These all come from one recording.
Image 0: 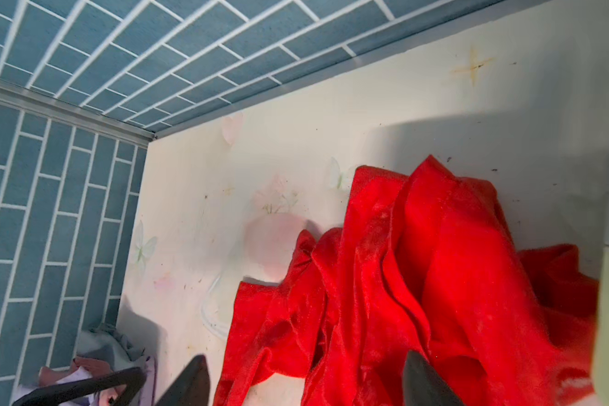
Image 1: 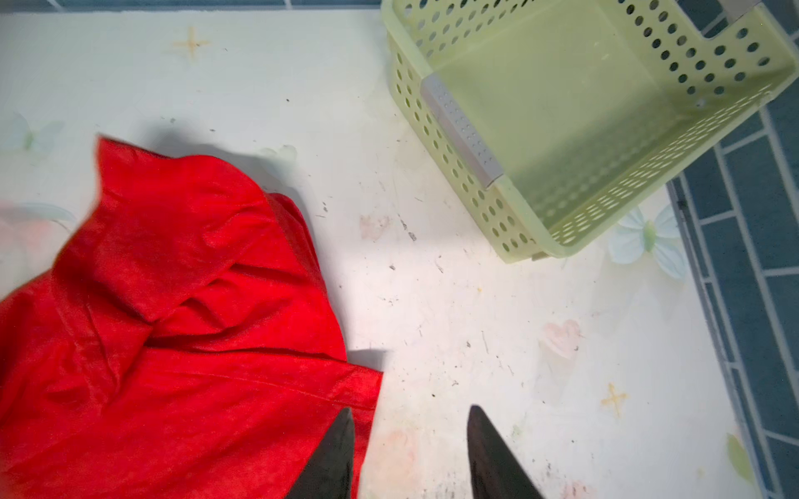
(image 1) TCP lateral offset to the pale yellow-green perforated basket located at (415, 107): Right 10 mm.
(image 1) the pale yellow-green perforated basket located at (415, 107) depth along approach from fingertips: 212 mm.
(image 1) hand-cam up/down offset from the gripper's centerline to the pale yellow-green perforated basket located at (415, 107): Up 87 mm.
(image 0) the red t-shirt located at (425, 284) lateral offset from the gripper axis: Right 74 mm.
